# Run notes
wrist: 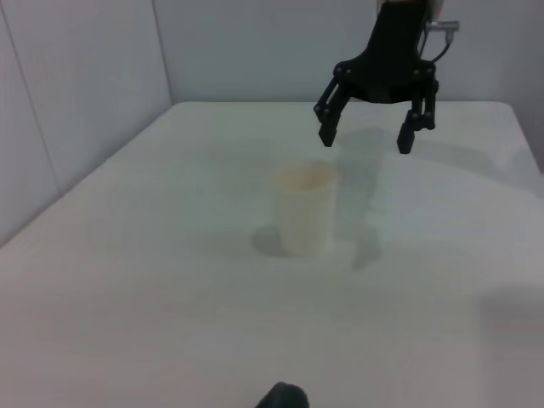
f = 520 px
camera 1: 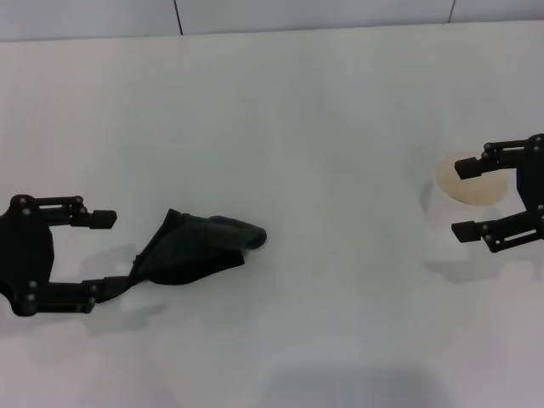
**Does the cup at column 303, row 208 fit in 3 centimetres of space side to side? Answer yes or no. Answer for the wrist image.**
No

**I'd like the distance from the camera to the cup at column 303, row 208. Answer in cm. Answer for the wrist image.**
48.1 centimetres

